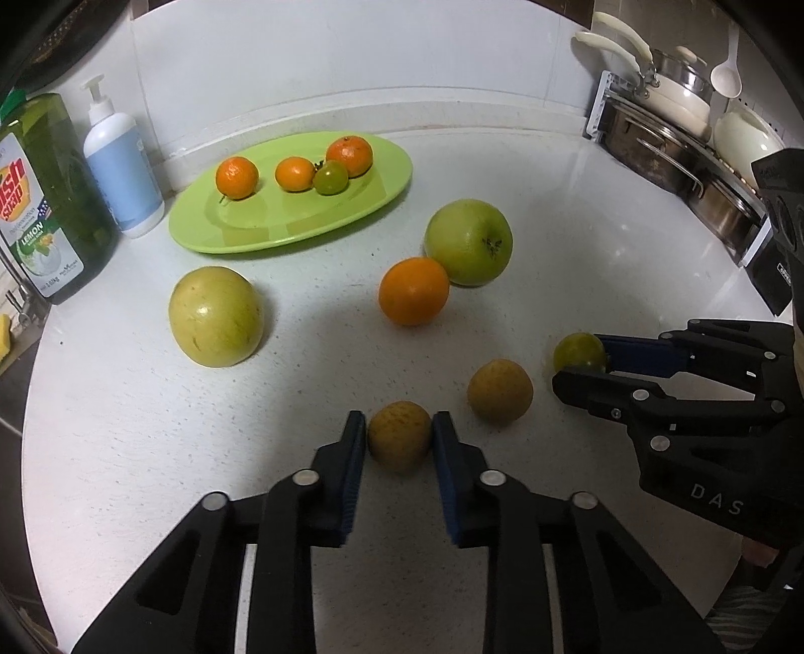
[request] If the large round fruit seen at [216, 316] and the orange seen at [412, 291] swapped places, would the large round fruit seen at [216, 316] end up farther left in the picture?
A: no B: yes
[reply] A
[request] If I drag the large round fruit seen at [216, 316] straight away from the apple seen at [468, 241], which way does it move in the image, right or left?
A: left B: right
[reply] A
